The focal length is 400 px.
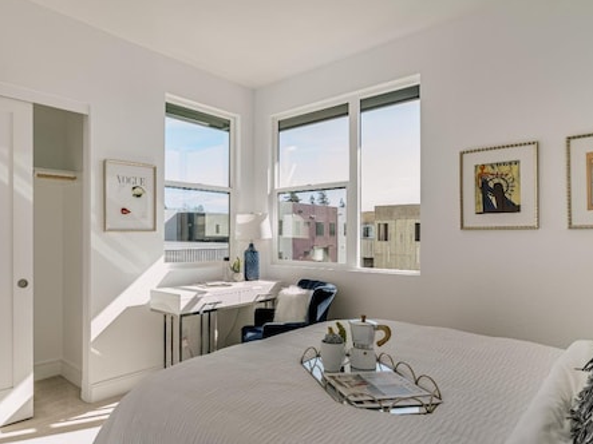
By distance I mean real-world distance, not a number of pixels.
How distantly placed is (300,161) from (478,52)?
1788 mm

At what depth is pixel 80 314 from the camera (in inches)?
127

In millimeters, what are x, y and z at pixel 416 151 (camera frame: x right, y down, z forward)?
(975, -577, 3455)

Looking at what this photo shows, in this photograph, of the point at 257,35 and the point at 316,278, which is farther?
the point at 316,278

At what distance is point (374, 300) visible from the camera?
349 cm

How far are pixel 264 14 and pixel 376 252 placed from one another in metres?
2.14

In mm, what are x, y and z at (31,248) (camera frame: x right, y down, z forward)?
(-1932, 190, 2667)

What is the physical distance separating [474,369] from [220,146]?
332 cm

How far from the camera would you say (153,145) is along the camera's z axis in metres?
3.43

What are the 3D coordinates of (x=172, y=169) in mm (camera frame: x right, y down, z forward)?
(-1209, -507, 3714)

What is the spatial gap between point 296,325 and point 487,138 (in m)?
1.91

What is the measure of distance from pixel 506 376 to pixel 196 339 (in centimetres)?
285

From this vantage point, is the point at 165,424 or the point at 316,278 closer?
the point at 165,424

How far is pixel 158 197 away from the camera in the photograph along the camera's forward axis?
3434 millimetres

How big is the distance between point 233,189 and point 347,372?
302 centimetres

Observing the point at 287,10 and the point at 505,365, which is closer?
the point at 505,365

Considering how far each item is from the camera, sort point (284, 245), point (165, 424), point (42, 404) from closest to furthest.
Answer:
point (165, 424), point (42, 404), point (284, 245)

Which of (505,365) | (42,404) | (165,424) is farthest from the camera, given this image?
(42,404)

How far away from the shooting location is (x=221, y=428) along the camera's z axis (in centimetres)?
108

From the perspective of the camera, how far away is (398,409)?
122cm

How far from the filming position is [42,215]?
3343 millimetres

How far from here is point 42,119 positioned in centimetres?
342

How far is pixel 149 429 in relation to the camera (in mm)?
1198
